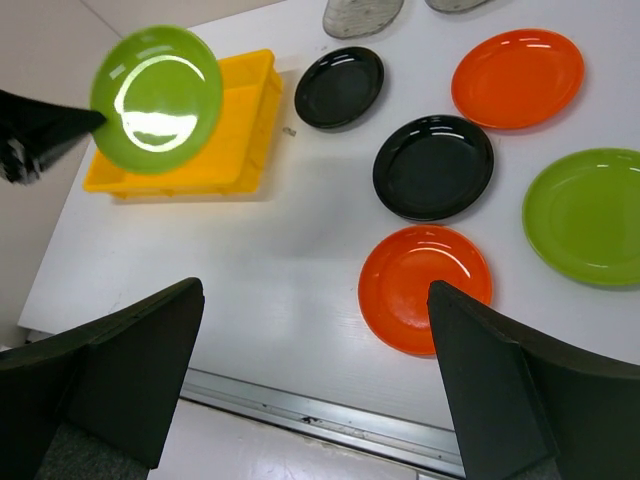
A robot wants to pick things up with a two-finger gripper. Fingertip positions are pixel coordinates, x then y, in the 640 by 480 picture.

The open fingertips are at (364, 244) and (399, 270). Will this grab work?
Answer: Yes

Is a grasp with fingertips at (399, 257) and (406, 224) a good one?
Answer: No

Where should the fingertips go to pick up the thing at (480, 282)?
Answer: [[373, 239], [398, 267]]

